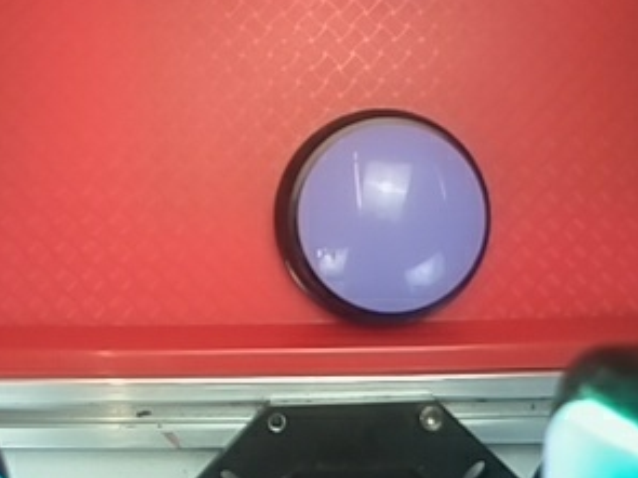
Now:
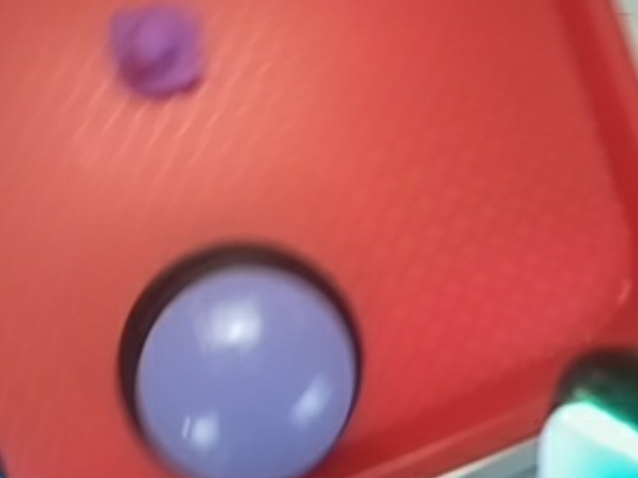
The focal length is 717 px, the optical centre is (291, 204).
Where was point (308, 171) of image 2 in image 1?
[483, 81]
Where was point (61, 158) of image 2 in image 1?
[284, 5]
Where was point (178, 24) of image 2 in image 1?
out of view
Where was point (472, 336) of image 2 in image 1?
[582, 269]
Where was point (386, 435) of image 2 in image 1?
[480, 326]
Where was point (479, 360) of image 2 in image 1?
[581, 291]
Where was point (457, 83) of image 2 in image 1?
[634, 49]
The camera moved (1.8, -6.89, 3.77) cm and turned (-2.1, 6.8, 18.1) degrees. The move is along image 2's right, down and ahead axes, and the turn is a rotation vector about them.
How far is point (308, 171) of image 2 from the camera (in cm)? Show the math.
In image 1: (483, 81)
Lens distortion: small
Without the rotation = (483, 81) rotated by (2.1, -6.8, -18.1) degrees = (346, 17)
Disparity in y = 17 - 171 = -154 px
Pixels from centre = 17 - 204 = -187 px
Depth = (focal length * move down - pixels from centre * move ahead) / disparity = (717 * (-6.89) - (-187) * 3.77) / (-154) = (-4940.13 - (-704.99)) / (-154) = -4235.14 / (-154) = 27.5 cm
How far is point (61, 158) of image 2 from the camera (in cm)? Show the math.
In image 1: (284, 5)
Lens distortion: small
Without the rotation = (284, 5) rotated by (2.1, -6.8, -18.1) degrees = (132, 0)
Disparity in y = 0 - 158 = -158 px
Pixels from centre = 0 - 204 = -204 px
Depth = (focal length * move down - pixels from centre * move ahead) / disparity = (717 * (-6.89) - (-204) * 3.77) / (-158) = (-4940.13 - (-769.08)) / (-158) = -4171.05 / (-158) = 26.4 cm
